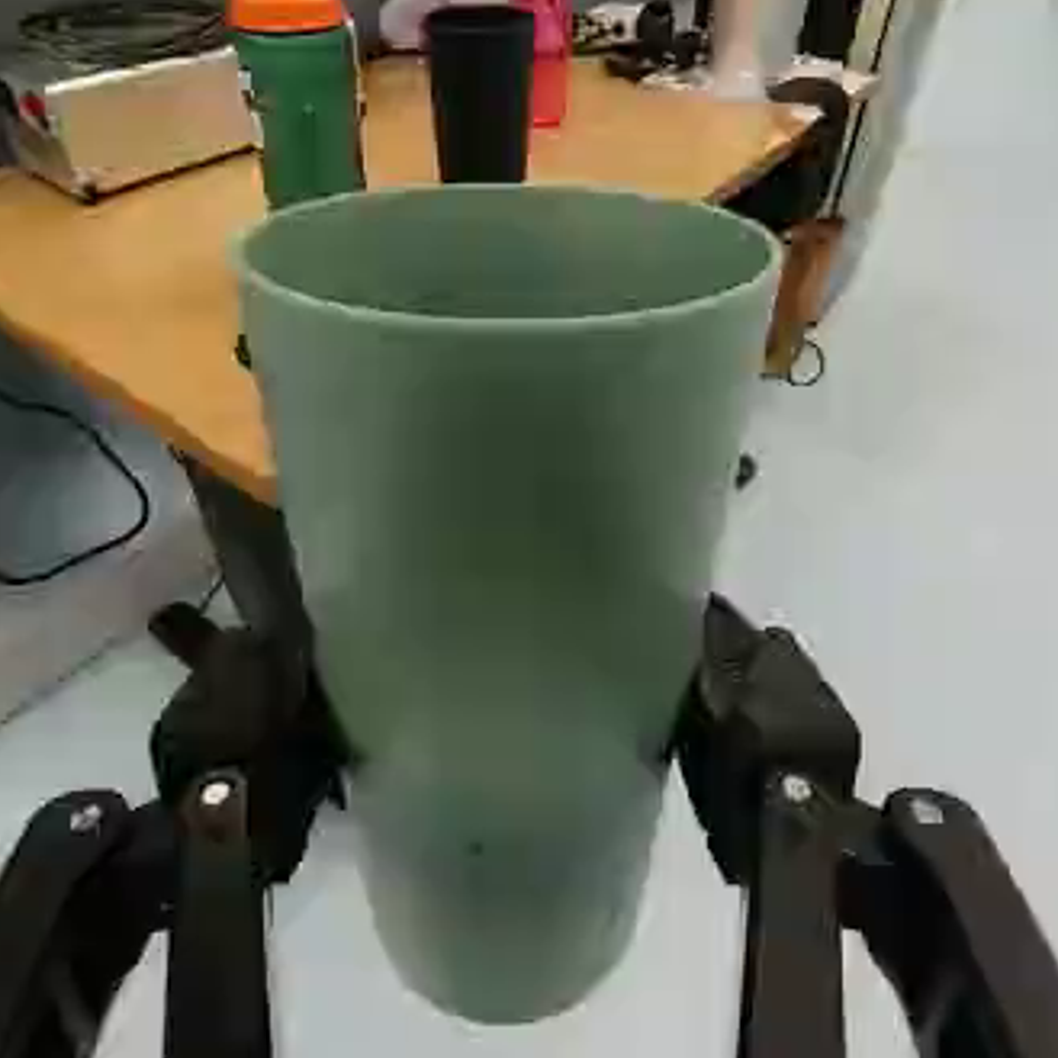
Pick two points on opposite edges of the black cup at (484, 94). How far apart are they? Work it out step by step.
Actual size ≈ 7.2 cm
Opposite edges: (432, 94), (529, 94)
Apparent size = 529 - 432 = 97 px
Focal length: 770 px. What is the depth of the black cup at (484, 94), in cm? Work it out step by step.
Depth = focal length · actual size / apparent size = 770 · 7.2 / 97 = 57.2 cm
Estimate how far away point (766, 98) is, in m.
0.93
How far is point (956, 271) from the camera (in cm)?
201.0
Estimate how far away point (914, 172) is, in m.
2.57
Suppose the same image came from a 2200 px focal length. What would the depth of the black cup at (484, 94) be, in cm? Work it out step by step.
Depth = focal length · actual size / apparent size = 2200 · 7.2 / 97 = 163.3 cm
